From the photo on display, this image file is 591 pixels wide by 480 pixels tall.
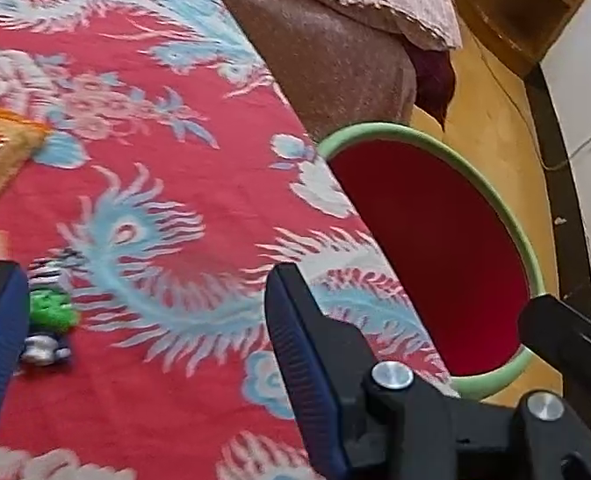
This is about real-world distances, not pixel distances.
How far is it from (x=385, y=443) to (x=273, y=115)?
323 millimetres

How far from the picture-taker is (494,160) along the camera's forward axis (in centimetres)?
173.2

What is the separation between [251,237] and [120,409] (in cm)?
12.5

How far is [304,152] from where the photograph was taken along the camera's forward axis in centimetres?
37.0

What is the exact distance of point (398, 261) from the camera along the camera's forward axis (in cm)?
57.8

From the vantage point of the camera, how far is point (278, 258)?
305mm

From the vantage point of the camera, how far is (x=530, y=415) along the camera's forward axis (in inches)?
3.16

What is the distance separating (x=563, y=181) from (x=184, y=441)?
1.83 meters

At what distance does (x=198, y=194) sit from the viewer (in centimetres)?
30.4

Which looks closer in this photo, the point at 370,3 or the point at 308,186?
the point at 308,186

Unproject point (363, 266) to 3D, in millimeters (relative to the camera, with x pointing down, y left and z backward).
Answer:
(17, -42, -332)

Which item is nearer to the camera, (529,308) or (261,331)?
(529,308)

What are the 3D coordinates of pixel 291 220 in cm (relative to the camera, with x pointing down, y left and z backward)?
(-1.2, 0.3, -32.6)

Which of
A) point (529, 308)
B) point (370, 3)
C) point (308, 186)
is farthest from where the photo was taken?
point (370, 3)

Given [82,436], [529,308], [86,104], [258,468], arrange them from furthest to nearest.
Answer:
[86,104]
[258,468]
[82,436]
[529,308]

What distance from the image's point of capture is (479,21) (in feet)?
7.79

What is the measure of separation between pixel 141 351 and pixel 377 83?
0.66 metres

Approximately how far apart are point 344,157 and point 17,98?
0.891 feet

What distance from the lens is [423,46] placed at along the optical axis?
0.78m

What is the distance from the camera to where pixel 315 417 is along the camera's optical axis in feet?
0.29

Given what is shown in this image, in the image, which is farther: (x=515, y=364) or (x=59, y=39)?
(x=515, y=364)

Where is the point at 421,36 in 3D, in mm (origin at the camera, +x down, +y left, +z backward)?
(-295, -204, -767)

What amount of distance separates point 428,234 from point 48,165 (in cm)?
38.8
